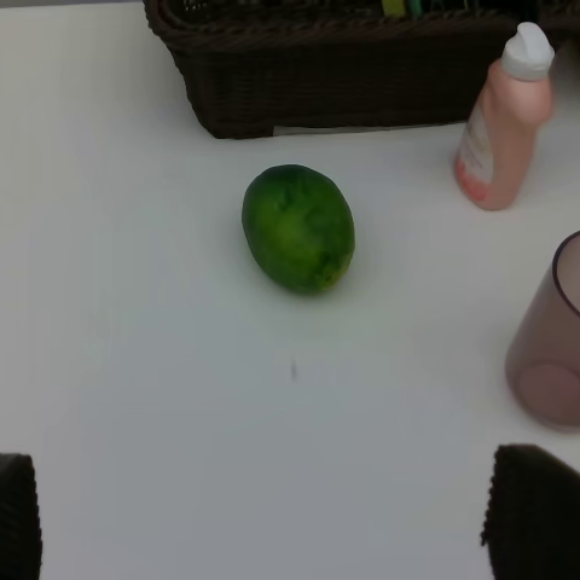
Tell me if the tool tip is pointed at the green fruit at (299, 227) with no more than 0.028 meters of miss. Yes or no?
no
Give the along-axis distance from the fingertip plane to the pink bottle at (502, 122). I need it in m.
0.341 meters
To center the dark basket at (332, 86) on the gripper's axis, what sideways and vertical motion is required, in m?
right: 0.060 meters, up: 0.010 meters
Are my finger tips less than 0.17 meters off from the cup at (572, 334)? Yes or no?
no
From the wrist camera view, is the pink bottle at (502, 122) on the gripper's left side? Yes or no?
no
